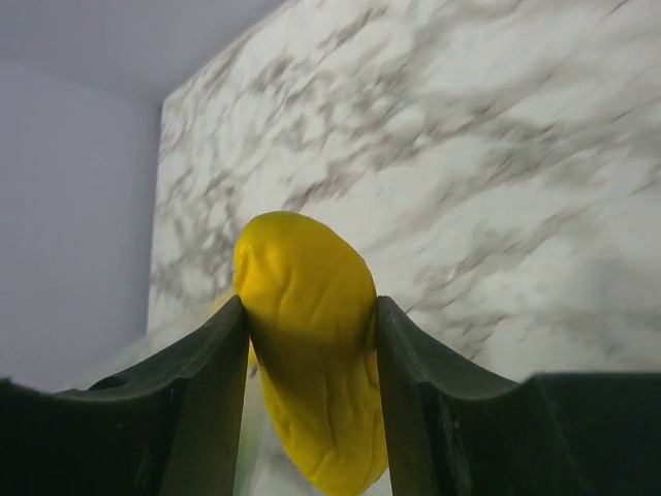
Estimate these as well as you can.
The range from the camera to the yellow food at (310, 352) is 13.1 centimetres.
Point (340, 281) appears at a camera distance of 12.8 centimetres.
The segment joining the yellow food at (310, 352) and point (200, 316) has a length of 52.8 centimetres.
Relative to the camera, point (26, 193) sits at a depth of 70.4 centimetres.
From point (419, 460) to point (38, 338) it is 84.7 centimetres.
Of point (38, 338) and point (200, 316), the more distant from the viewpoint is point (38, 338).
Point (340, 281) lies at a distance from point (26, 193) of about 79.8 centimetres.
